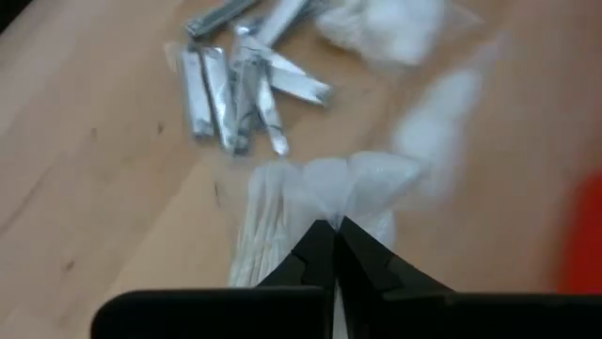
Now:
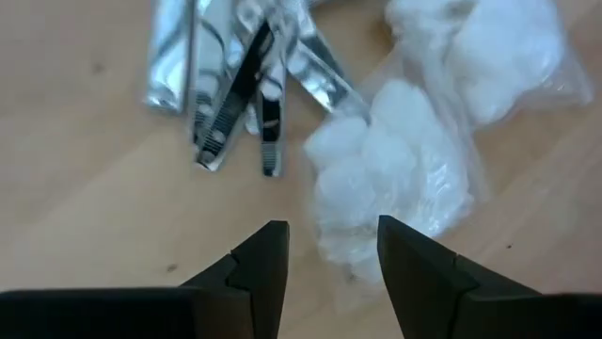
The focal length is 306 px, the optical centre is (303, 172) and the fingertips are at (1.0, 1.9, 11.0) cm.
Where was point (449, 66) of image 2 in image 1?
[369, 42]
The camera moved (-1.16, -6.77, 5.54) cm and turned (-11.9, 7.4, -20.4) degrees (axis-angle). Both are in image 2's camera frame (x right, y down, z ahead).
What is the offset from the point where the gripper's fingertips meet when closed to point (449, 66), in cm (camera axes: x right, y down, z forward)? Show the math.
Match in image 1: (369, 42)
Lens distortion: small
Corrected for the turn = (369, 42) rotated by (11.9, -7.4, 20.4) degrees = (390, -6)
Shift in y = -6 - 66 = -72 px
Pixels from centre = -6 - 172 = -178 px
Depth = (focal length * move down - pixels from centre * move ahead) / shift = (306 * (-6.77) - (-178) * 5.54) / (-72) = (-2071.62 - (-986.12)) / (-72) = -1085.5 / (-72) = 15.1 cm
Right of the camera = (x - centre x) * depth / focal length = (449 - 303) * 15.1 / 306 = 7.2 cm
Down from the camera = (y - centre y) * depth / focal length = (66 - 172) * 15.1 / 306 = -5.2 cm
From the fingertips = (right, down, depth) - fingertips = (7.2, -5.2, 15.1) - (1.0, 1.9, 11.0) = (6.2, -7.1, 4.1) cm
If I closed now, would that point be between the fingertips? no
